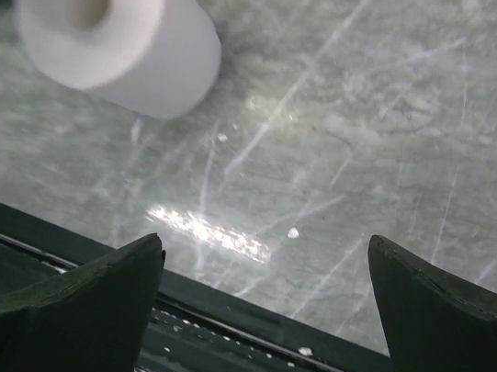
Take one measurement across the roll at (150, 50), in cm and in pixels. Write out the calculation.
True size ~ 14.5 cm
Edges: (24, 50), (220, 50)
Apparent size = 220 - 24 = 196 px
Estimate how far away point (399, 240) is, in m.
0.298
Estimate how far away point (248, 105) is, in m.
0.321
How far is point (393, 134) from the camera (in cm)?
29.7
